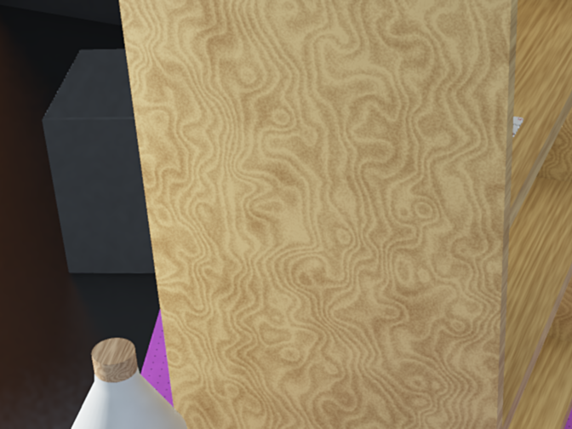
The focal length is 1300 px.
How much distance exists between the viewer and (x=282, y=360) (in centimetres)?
99.1

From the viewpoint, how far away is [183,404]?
1060 millimetres

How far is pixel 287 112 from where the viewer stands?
872mm

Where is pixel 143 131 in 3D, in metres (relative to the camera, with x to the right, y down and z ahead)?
(-0.102, -0.060, 0.930)

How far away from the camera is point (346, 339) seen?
954 millimetres

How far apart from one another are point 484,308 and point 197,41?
267 mm

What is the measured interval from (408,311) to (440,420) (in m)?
0.097

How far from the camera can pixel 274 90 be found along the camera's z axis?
34.14 inches

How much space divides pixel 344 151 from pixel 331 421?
0.796 feet

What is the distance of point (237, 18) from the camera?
33.45 inches

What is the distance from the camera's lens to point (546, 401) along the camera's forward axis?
1.275 metres

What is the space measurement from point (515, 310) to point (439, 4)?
1.236 ft

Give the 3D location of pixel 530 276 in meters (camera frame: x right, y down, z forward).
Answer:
(0.212, 0.053, 1.127)

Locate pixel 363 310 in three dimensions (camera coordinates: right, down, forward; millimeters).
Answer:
(55, 69, 933)

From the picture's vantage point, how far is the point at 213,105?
89.3 cm

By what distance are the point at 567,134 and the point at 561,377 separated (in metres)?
0.249

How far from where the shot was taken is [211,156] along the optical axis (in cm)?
91.7

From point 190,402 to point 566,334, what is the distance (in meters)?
0.474
